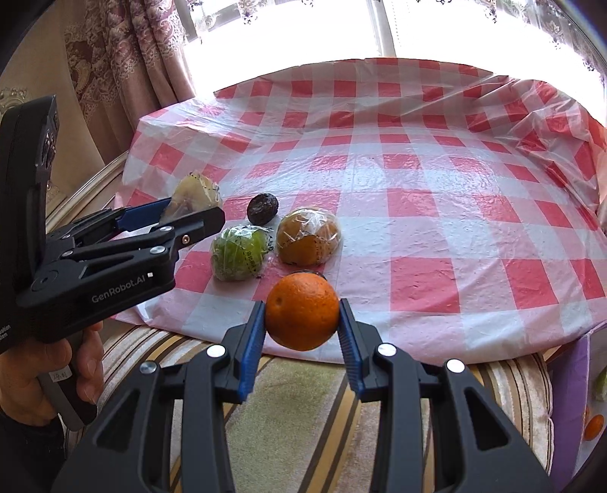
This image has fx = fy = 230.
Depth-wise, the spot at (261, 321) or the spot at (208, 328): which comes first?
the spot at (261, 321)
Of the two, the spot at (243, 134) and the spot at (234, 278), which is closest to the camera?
the spot at (234, 278)
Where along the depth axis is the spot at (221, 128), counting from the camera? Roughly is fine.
0.46 metres
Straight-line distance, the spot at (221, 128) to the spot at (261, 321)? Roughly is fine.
0.50 metres
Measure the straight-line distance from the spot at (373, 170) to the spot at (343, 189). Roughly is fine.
0.07 metres
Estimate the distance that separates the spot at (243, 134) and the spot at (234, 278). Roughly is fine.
0.40 metres
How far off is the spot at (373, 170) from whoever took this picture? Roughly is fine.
0.30 metres
